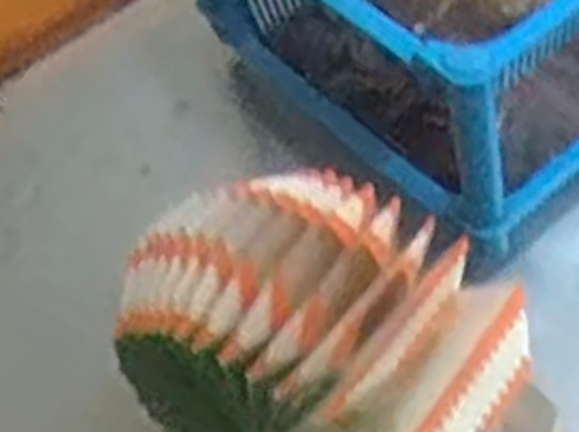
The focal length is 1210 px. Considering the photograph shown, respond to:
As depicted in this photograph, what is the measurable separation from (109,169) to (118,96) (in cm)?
5.3

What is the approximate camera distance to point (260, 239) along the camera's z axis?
1.721 feet

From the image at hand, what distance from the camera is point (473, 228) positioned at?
71.7 cm

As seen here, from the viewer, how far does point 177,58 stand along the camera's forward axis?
0.864m

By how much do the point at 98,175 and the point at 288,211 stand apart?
35.0 cm

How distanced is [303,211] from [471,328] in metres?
0.090

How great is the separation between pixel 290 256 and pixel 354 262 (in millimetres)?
28

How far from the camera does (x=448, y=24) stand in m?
0.683

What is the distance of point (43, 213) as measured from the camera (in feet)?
2.820

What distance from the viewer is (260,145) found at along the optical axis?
0.836 meters

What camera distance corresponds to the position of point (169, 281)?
555 millimetres

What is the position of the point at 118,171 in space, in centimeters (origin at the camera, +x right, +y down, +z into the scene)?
(-11.7, -3.1, 85.8)

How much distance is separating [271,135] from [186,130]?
2.46 inches

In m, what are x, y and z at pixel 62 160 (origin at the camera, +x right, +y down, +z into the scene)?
(-0.156, -0.039, 0.870)

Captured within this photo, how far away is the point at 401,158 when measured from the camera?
0.755 meters

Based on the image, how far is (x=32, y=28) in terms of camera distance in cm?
181.3

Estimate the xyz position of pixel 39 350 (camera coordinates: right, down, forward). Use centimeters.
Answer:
(-16.4, 8.8, 83.7)
